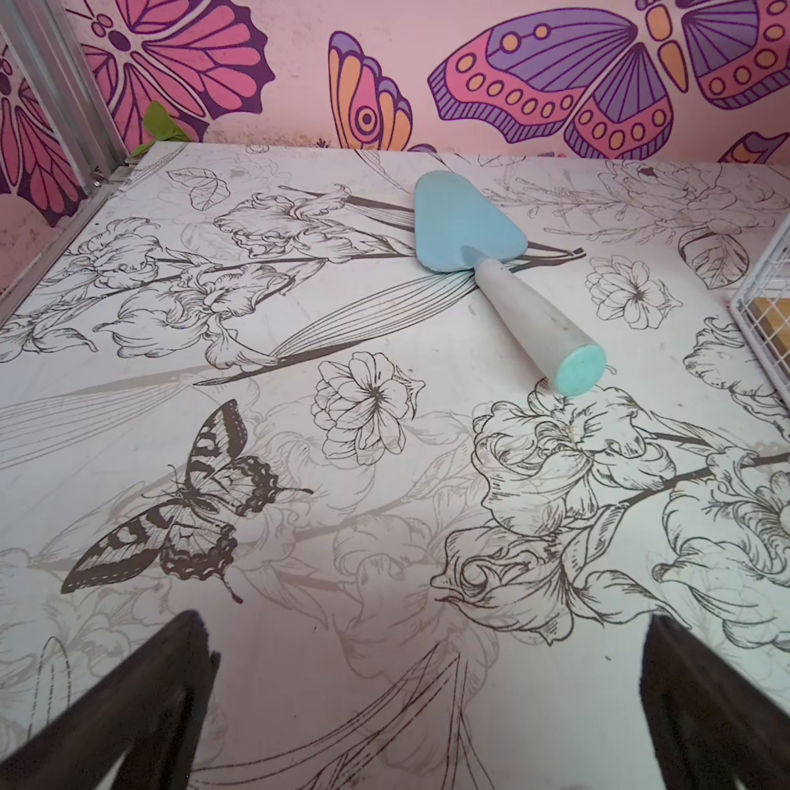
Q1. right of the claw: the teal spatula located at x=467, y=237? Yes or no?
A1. Yes.

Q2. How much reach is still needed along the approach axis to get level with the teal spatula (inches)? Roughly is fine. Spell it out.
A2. Nine inches.

